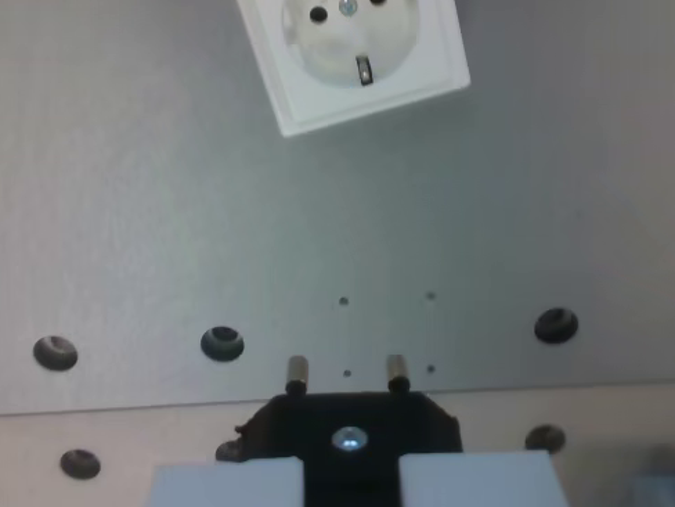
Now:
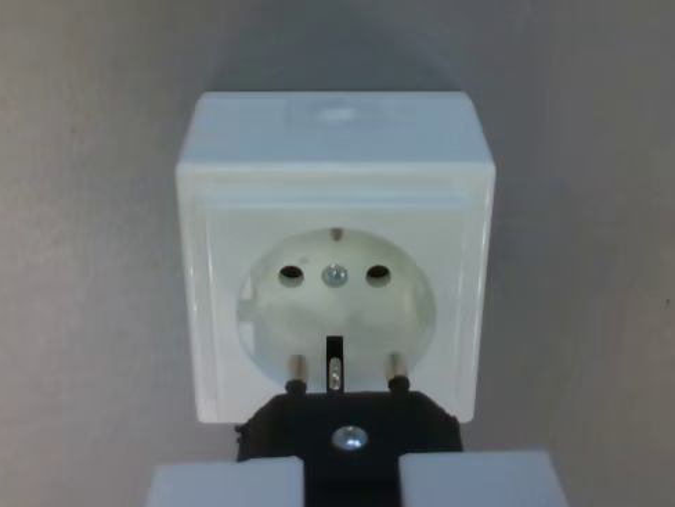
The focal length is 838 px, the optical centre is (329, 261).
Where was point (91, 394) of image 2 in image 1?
[210, 181]
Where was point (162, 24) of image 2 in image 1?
out of view
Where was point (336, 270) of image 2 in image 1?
[348, 1]
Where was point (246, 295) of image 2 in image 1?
[287, 23]
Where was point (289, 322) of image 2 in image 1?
[326, 51]
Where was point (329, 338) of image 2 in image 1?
[358, 58]
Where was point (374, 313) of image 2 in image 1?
[383, 28]
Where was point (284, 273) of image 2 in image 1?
[314, 16]
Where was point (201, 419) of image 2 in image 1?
[282, 128]
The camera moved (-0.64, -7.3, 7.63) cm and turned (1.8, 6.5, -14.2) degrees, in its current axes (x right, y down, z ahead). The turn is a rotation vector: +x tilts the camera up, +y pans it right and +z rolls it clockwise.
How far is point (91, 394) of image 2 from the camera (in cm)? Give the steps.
In image 1: (210, 181)
Lens distortion: small
Corrected for the turn = (210, 181) rotated by (-1.8, -6.5, 14.2) degrees = (133, 167)
Shift in y = 167 - 394 = -227 px
Pixels from centre = 167 - 261 = -94 px
Depth = (focal length * move down - pixels from centre * move ahead) / shift = (838 * (-7.3) - (-94) * 7.63) / (-227) = (-6117.4 - (-717.22)) / (-227) = -5400.18 / (-227) = 23.8 cm
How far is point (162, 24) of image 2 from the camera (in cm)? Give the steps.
In image 1: out of view, so can't triangulate
Depth by eye ≈ 19.2 cm
